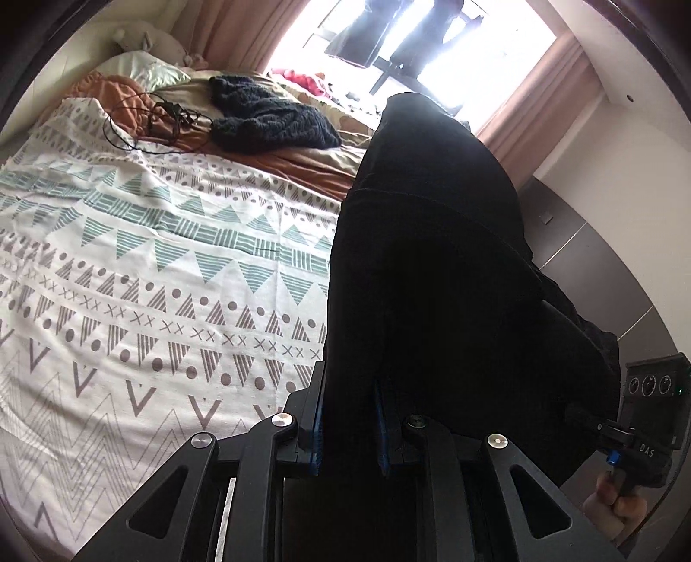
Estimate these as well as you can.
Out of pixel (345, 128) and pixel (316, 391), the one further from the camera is pixel (345, 128).
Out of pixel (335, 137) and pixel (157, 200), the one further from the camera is pixel (335, 137).
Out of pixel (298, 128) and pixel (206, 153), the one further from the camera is pixel (298, 128).
